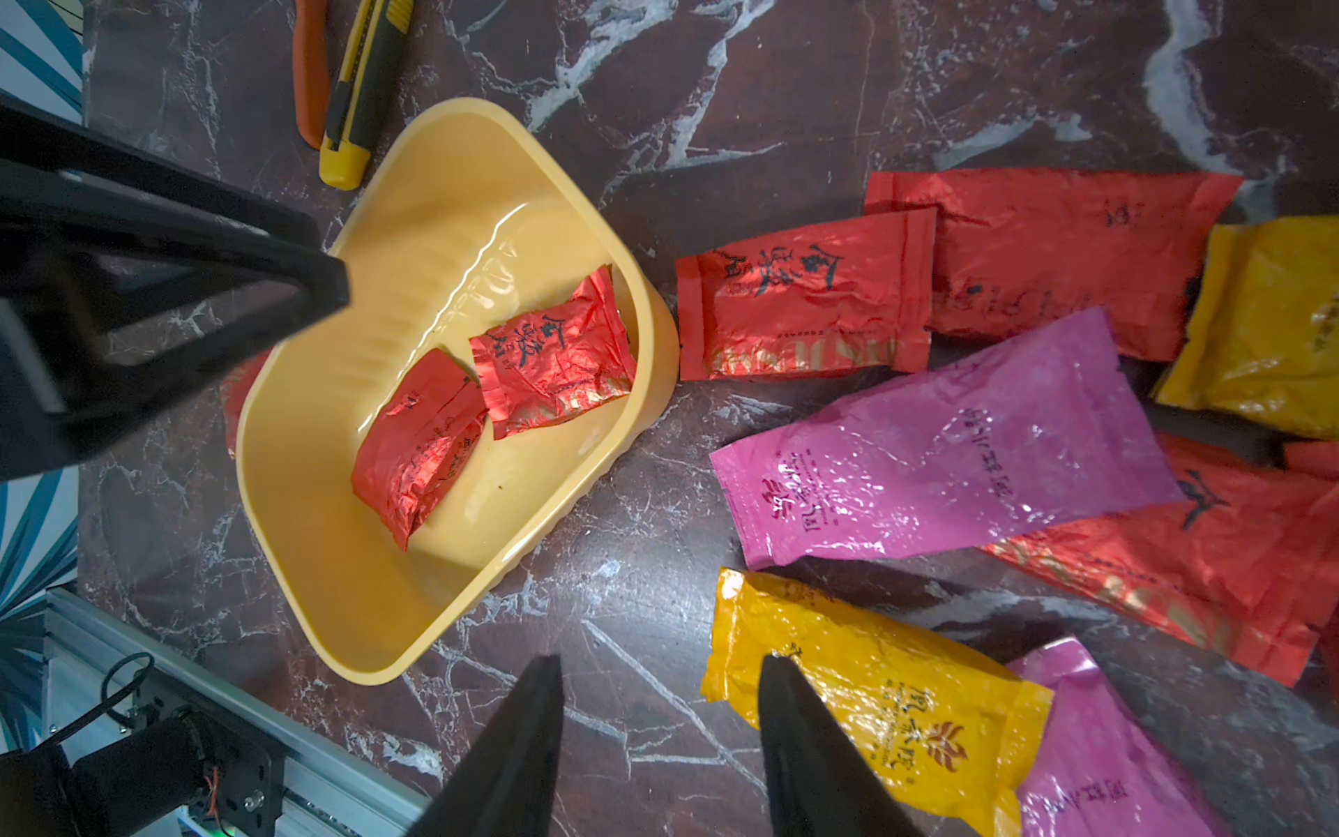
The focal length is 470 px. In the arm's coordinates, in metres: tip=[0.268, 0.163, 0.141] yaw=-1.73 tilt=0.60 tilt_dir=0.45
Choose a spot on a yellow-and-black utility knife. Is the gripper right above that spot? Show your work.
Yellow-and-black utility knife: pixel (360, 97)
Where the gripper would land: (758, 543)
Offset right in the image ≈ -0.240 m
Offset up in the image ≈ 0.231 m
Image right, in the arm's axes = (cos(yaw), sin(yaw)) = (cos(-1.73), sin(-1.73)) = (-0.159, -0.987)
Image up, in the arm's axes = (-sin(yaw), cos(yaw)) = (0.987, -0.159)
Move = offset right × image right + offset up × image up = -0.240 × (-0.159, -0.987) + 0.231 × (0.987, -0.159) = (0.266, 0.200) m
New position = tip + move = (0.268, 0.163) + (0.266, 0.200) = (0.534, 0.363) m
Length of the move = √(0.266² + 0.200²) = 0.333 m
Lined up (within 0.02 m)? 0.333 ≥ 0.02, so no
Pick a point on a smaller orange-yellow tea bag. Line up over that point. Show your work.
Smaller orange-yellow tea bag: pixel (941, 716)
Where the gripper would land: (758, 543)
Offset right in the image ≈ 0.066 m
Offset up in the image ≈ -0.045 m
Image right, in the arm's axes = (cos(yaw), sin(yaw)) = (cos(-1.73), sin(-1.73)) = (-0.159, -0.987)
Image up, in the arm's axes = (-sin(yaw), cos(yaw)) = (0.987, -0.159)
Move = offset right × image right + offset up × image up = 0.066 × (-0.159, -0.987) + (-0.045) × (0.987, -0.159) = (-0.055, -0.058) m
New position = tip + move = (0.268, 0.163) + (-0.055, -0.058) = (0.213, 0.105) m
Length of the move = √((-0.055)² + (-0.058)²) = 0.080 m
Lined up before the move (within 0.02 m)? 0.080 ≥ 0.02, so no
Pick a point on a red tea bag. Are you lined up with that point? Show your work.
Red tea bag: pixel (811, 300)
Where the gripper would land: (758, 543)
Offset right in the image ≈ 0.023 m
Offset up in the image ≈ 0.093 m
Image right, in the arm's axes = (cos(yaw), sin(yaw)) = (cos(-1.73), sin(-1.73)) = (-0.159, -0.987)
Image up, in the arm's axes = (-sin(yaw), cos(yaw)) = (0.987, -0.159)
Move = offset right × image right + offset up × image up = 0.023 × (-0.159, -0.987) + 0.093 × (0.987, -0.159) = (0.088, -0.037) m
New position = tip + move = (0.268, 0.163) + (0.088, -0.037) = (0.356, 0.126) m
Length of the move = √(0.088² + (-0.037)²) = 0.095 m
Lined up (within 0.02 m)? 0.095 ≥ 0.02, so no
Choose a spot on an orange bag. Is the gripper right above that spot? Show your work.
Orange bag: pixel (1053, 242)
Where the gripper would land: (758, 543)
Offset right in the image ≈ 0.099 m
Offset up in the image ≈ 0.105 m
Image right, in the arm's axes = (cos(yaw), sin(yaw)) = (cos(-1.73), sin(-1.73)) = (-0.159, -0.987)
Image up, in the arm's axes = (-sin(yaw), cos(yaw)) = (0.987, -0.159)
Move = offset right × image right + offset up × image up = 0.099 × (-0.159, -0.987) + 0.105 × (0.987, -0.159) = (0.088, -0.114) m
New position = tip + move = (0.268, 0.163) + (0.088, -0.114) = (0.356, 0.049) m
Length of the move = √(0.088² + (-0.114)²) = 0.144 m
Lined up (within 0.02 m)? 0.144 ≥ 0.02, so no
